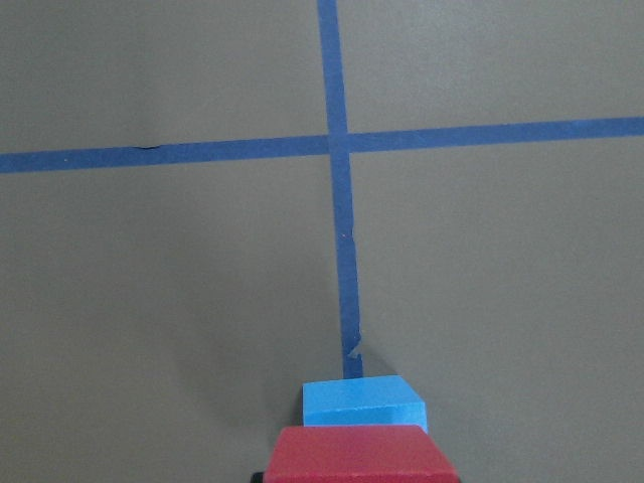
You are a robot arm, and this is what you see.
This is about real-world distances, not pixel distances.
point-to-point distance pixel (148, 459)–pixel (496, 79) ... 25.8cm
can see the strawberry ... no
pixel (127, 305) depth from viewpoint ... 23.1cm
